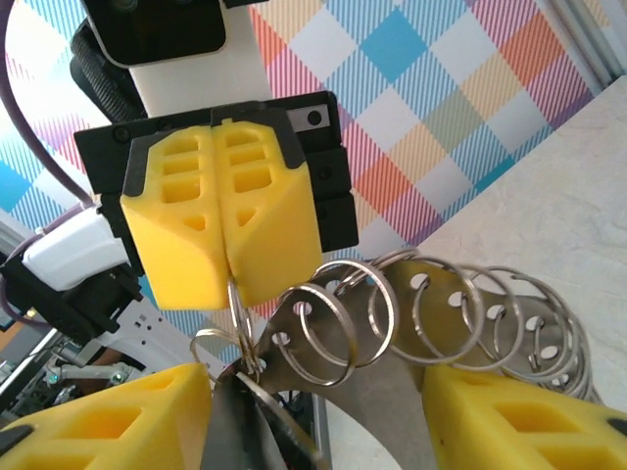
the spot at pixel (x=171, y=26) depth (centimetres): 12.6
straight-line distance the spot at pixel (x=266, y=196) to the spot at pixel (x=415, y=187) (centimetres): 70.8
Euclidean distance the spot at pixel (x=307, y=179) to the spot at pixel (x=413, y=228) (centimetres): 72.7
the spot at pixel (x=118, y=322) camera depth (centimetres): 44.9
est. distance the spot at pixel (x=171, y=26) to the spot at pixel (x=118, y=322) (centimetres): 40.7
the spot at pixel (x=413, y=228) observed depth (centimetres): 79.6
the spot at pixel (x=415, y=187) depth from viewpoint (centimetres): 76.1
the spot at pixel (x=174, y=230) z-depth (centimetres): 8.8
